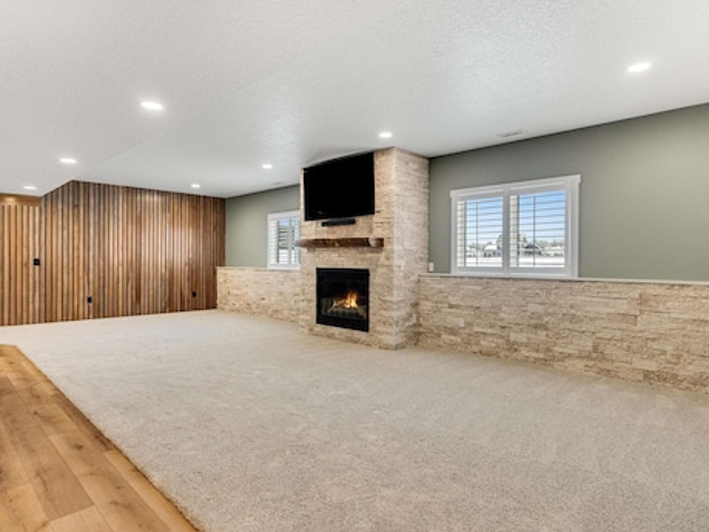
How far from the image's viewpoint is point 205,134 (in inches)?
203

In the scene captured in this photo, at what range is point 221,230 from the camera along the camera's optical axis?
10.4 meters

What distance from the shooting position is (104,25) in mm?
2140

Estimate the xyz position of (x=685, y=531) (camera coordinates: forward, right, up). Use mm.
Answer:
(1757, 1370, -1098)

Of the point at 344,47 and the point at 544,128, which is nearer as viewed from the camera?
the point at 344,47

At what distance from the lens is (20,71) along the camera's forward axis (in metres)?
2.68

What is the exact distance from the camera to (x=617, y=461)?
2.38m

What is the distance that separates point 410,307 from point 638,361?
102 inches

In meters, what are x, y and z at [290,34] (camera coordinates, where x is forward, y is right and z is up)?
(2.23, -0.33, 1.19)

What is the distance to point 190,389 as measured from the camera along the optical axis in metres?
3.73

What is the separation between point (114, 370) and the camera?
4399 millimetres

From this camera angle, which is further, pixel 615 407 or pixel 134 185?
pixel 134 185

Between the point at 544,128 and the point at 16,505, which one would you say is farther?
the point at 544,128

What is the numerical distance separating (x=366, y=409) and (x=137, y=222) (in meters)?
7.69

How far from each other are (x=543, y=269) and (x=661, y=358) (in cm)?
151

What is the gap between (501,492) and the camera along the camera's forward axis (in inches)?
80.8

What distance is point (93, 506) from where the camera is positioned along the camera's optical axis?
6.51 feet

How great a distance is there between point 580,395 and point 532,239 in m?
2.11

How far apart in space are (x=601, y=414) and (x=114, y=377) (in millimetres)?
4263

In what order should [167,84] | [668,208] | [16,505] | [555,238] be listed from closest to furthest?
[16,505]
[167,84]
[668,208]
[555,238]

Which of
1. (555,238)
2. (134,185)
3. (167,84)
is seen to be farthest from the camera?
(134,185)

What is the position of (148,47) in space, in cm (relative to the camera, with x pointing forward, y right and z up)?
(235, -111, 118)

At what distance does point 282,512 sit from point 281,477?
32 centimetres
